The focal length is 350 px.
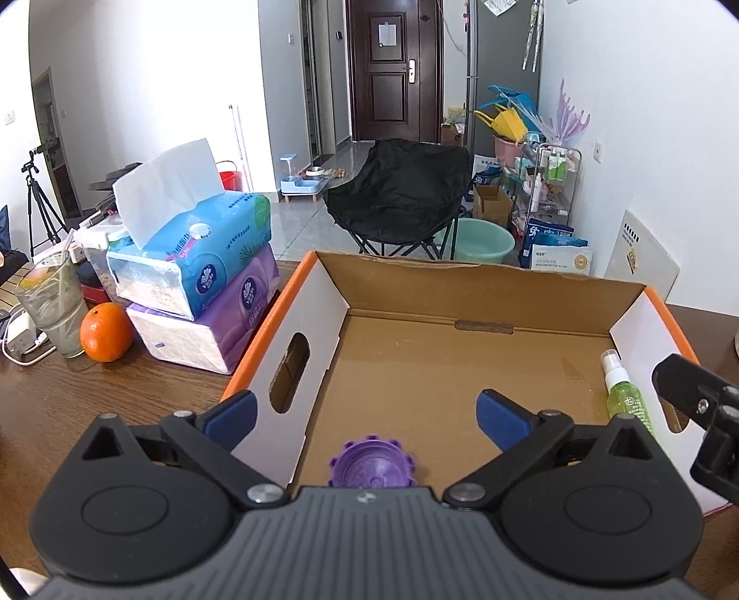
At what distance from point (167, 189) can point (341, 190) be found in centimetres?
121.9

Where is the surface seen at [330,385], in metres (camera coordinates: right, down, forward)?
(-0.030, 0.063, 0.275)

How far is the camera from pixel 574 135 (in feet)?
4.829

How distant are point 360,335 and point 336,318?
0.027 m

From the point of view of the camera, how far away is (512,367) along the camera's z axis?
0.281 m

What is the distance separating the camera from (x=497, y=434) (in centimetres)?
11.4

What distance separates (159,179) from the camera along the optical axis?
232 millimetres

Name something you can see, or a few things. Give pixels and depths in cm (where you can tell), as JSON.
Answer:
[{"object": "purple toothed cap", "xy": [372, 469], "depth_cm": 20.5}, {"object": "open cardboard box", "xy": [462, 286], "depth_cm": 29.9}, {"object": "drinking glass", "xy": [53, 305]}, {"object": "green spray bottle", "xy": [626, 402], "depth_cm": 20.5}]

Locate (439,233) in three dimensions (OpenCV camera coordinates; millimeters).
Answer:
(319, -332, 1486)

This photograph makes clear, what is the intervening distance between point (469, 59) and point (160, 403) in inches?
111.28

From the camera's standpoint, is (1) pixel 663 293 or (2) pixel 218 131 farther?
(2) pixel 218 131

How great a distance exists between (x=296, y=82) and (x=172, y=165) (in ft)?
9.816

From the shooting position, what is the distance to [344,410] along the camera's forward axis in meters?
0.257

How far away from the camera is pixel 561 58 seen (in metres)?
1.491

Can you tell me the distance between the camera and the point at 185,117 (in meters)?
2.200

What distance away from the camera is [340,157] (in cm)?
350.5

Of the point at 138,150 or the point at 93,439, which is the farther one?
the point at 138,150

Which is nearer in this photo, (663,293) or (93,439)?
(93,439)
